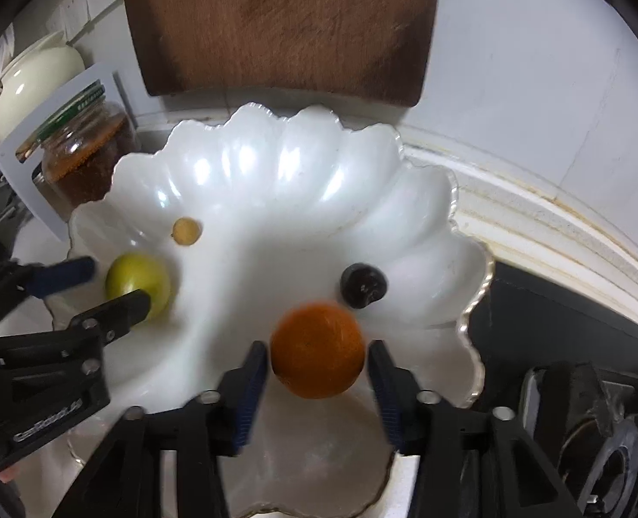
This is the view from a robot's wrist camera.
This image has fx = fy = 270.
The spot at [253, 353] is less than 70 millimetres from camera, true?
no
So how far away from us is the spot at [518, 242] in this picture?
Somewhere near 204 millimetres.
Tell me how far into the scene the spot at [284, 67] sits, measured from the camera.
I'd estimate 155 millimetres.
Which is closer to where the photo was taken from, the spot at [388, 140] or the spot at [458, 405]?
The spot at [458, 405] is closer.
